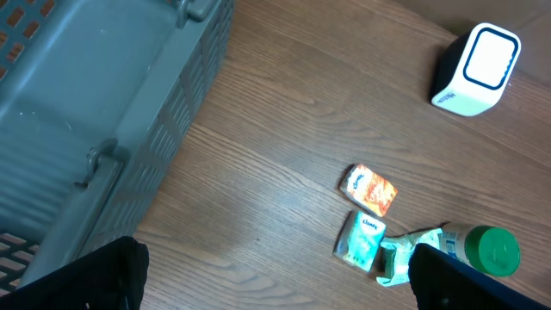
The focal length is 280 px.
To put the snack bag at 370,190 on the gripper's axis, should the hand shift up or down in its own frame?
down
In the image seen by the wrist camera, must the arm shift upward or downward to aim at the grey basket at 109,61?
up
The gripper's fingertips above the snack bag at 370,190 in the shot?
no
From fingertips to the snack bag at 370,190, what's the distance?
35.7 centimeters
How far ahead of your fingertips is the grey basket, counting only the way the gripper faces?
34.1 centimeters
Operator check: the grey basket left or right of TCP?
left
